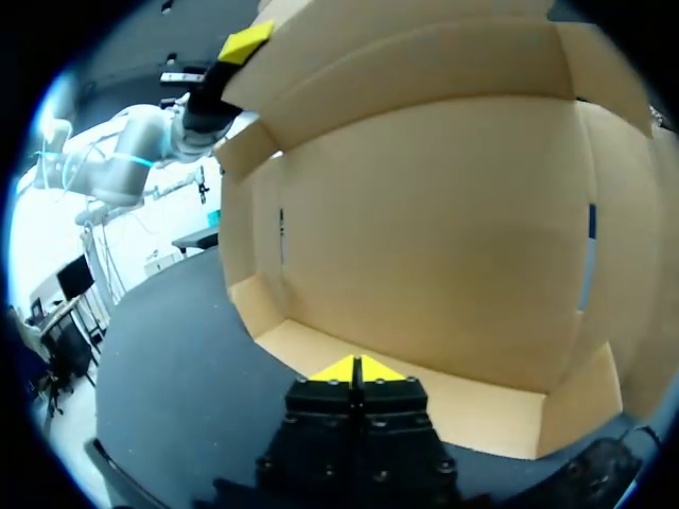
For this image, determine the depth of the point at [176, 234]. Answer in m. 2.10
I'd like to know which is nearer the camera: the point at [172, 216] or the point at [211, 112]. point at [211, 112]
distance the point at [211, 112] and the point at [176, 234]
Answer in m. 2.88
The point at [226, 400] from the point at [201, 172], distance, in m? 2.22
